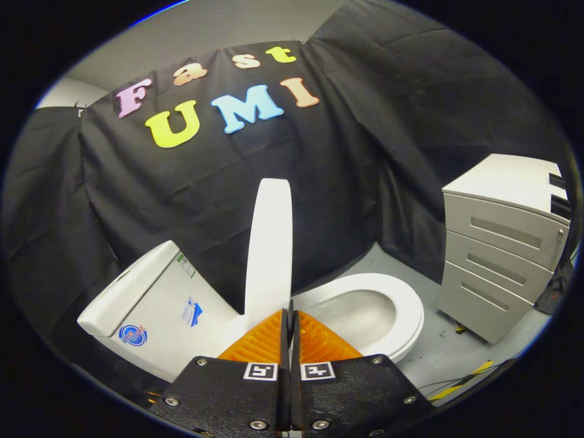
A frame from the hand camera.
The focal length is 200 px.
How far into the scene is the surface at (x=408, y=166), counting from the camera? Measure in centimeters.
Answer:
Around 89.6 cm
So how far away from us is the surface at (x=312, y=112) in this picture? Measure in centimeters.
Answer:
Around 110.0 cm
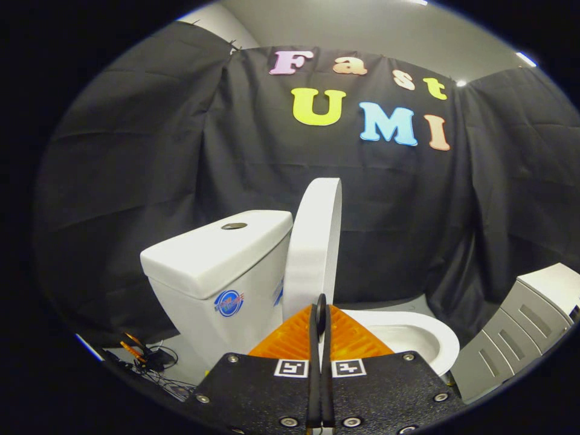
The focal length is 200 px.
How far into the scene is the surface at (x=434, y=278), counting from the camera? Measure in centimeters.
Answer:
Around 109.7 cm
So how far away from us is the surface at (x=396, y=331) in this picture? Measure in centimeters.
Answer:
Around 38.7 cm
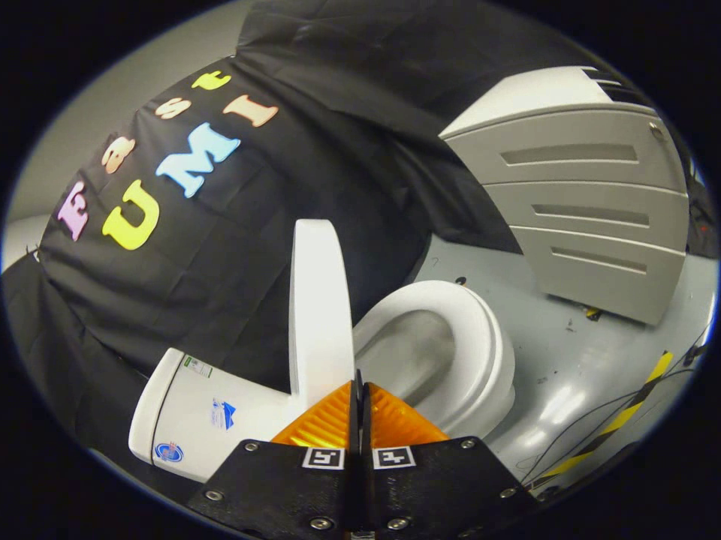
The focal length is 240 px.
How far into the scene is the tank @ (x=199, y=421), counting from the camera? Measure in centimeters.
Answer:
Around 26.7 cm
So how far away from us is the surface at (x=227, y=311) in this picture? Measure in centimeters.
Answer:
Around 101.5 cm
